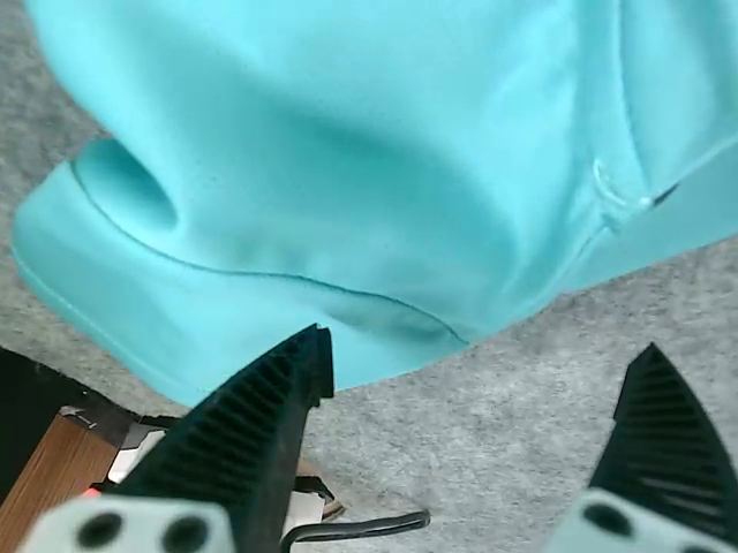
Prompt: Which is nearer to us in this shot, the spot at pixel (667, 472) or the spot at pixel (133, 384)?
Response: The spot at pixel (667, 472)

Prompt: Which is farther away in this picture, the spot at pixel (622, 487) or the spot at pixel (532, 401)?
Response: The spot at pixel (532, 401)

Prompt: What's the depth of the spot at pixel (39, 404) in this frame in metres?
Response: 0.209 meters

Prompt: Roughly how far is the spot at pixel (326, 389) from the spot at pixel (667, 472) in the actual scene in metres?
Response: 0.072 meters

